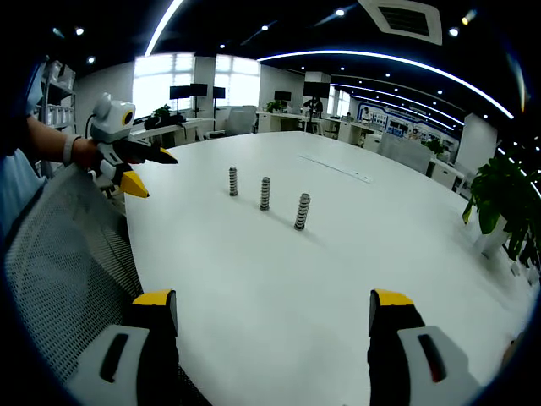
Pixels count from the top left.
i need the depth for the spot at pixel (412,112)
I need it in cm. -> 475.9 cm
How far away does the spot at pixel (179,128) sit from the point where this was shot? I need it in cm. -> 181.0 cm
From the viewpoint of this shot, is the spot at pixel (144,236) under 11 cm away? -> no
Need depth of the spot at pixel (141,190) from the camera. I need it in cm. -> 18.5 cm
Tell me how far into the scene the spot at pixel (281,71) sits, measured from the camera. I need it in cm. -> 496.7 cm
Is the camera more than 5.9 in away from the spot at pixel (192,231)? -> yes
